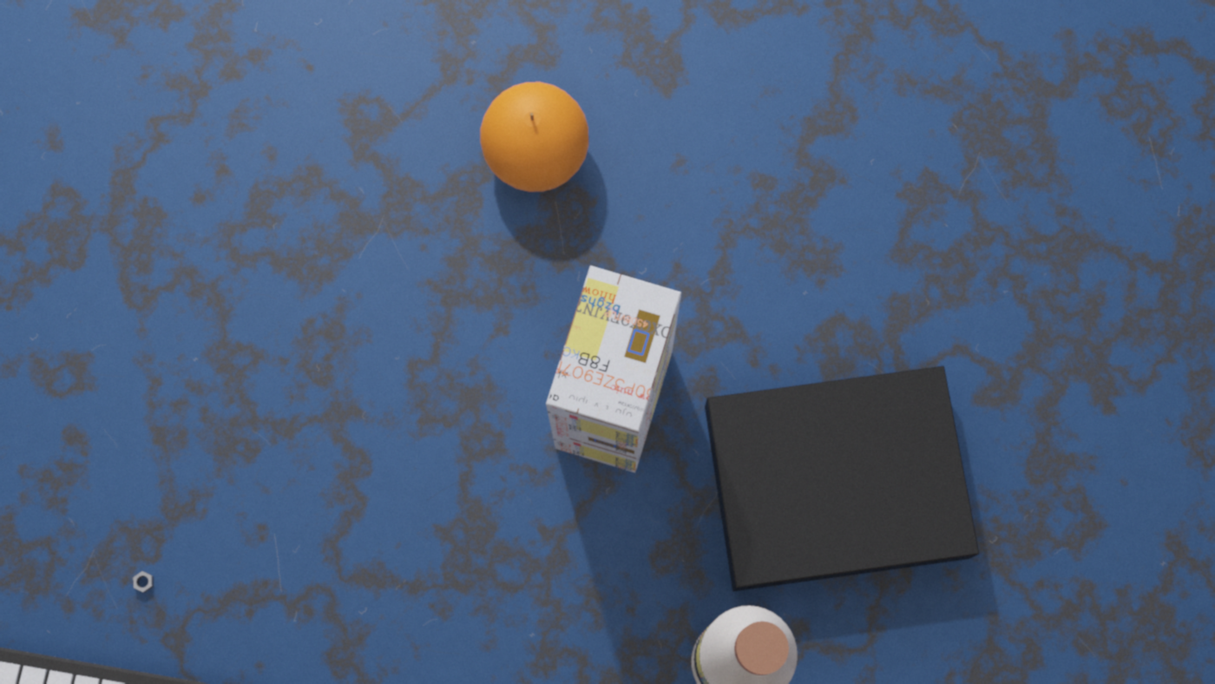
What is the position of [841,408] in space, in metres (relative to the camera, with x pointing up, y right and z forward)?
(-0.047, 0.166, 1.160)

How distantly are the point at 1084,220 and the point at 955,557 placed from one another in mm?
285

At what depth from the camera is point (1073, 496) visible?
1.182 meters

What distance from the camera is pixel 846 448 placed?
1.153 meters

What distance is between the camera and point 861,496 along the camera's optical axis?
1.145 metres

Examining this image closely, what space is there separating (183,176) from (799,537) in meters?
0.537

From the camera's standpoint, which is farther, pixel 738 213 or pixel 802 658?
pixel 738 213

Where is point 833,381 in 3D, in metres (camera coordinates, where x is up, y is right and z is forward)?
(-0.028, 0.162, 1.164)

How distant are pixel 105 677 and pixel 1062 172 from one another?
2.601 feet

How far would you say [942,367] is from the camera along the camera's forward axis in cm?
116.6

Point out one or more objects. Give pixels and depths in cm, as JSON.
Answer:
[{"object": "nut", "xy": [147, 586], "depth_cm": 116.3}, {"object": "box", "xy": [613, 368], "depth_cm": 102.8}]

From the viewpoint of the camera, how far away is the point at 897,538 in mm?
1139

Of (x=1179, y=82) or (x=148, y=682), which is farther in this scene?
(x=1179, y=82)

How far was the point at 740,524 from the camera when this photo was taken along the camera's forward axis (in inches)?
44.93

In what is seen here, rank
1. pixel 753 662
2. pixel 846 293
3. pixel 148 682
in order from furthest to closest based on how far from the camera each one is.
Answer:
1. pixel 846 293
2. pixel 148 682
3. pixel 753 662

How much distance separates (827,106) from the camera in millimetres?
1251

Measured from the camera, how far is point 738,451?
1153 millimetres

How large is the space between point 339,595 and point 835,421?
375 mm
